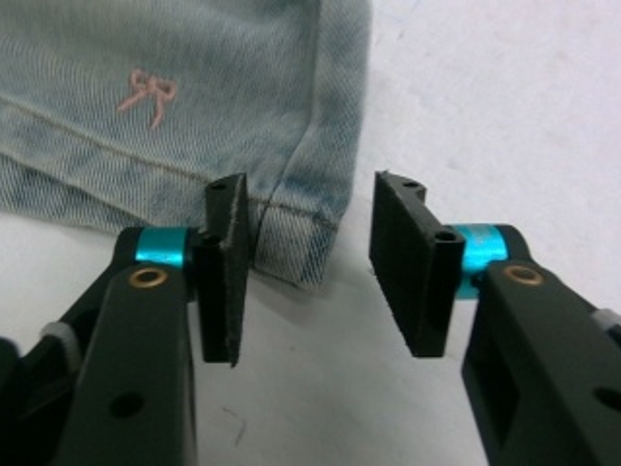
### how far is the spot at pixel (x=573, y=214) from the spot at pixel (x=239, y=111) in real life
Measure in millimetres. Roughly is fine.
104mm

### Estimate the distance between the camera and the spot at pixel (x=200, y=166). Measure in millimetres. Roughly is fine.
109mm

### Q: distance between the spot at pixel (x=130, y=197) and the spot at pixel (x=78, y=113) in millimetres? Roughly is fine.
34mm

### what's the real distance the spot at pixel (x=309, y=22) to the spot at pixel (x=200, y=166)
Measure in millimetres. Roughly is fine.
62mm

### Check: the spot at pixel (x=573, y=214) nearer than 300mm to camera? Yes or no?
Yes

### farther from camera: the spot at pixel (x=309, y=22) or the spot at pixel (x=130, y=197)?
The spot at pixel (x=309, y=22)

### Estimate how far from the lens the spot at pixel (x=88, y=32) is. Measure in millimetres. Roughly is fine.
122mm

